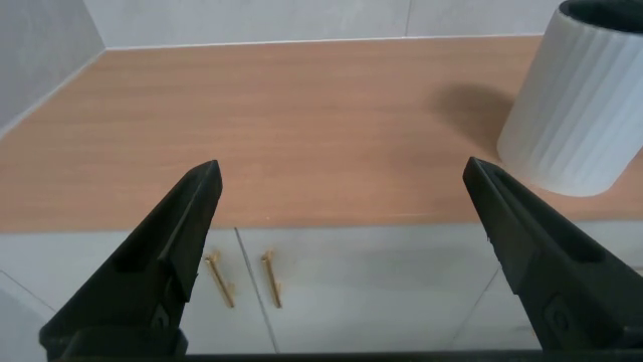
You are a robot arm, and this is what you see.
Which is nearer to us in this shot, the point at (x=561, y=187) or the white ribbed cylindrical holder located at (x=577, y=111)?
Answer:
white ribbed cylindrical holder located at (x=577, y=111)
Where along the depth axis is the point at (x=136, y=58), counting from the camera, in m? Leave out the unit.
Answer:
0.794
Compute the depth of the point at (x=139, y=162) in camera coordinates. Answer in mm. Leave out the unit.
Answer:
505
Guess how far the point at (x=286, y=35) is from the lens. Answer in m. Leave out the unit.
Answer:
0.838
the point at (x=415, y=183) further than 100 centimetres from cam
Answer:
Nope
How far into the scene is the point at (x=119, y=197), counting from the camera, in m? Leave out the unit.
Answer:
0.452
